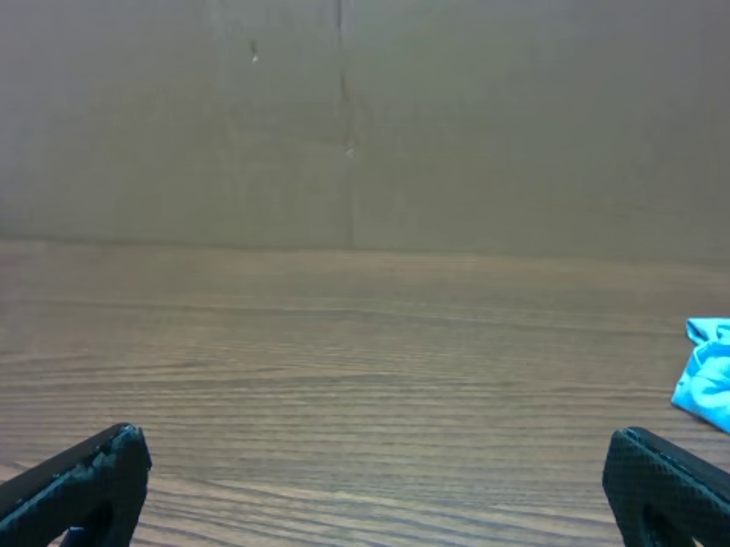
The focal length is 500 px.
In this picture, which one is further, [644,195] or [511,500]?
[644,195]

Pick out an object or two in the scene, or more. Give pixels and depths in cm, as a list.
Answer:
- plain brown wall (352, 120): 57.6 cm

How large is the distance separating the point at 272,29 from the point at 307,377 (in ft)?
1.263

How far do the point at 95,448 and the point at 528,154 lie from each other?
558mm

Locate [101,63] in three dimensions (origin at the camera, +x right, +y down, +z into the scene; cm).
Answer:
(-31.5, -25.2, 59.1)

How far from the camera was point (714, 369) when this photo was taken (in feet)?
1.184

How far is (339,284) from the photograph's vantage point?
56.3 cm

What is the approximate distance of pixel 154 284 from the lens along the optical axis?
0.581 metres

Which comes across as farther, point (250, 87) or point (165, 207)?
point (165, 207)

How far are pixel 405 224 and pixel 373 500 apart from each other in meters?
0.381

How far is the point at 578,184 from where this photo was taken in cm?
56.5

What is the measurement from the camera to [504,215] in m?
0.595

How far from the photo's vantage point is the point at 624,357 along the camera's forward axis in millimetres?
421

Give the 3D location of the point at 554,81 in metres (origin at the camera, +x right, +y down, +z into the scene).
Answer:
(0.204, -0.207, 0.522)

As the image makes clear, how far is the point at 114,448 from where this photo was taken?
0.279ft

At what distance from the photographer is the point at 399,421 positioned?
1.188ft

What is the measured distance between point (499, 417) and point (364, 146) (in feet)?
1.167

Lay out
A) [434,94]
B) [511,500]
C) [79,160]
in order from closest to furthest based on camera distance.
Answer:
[511,500] < [434,94] < [79,160]
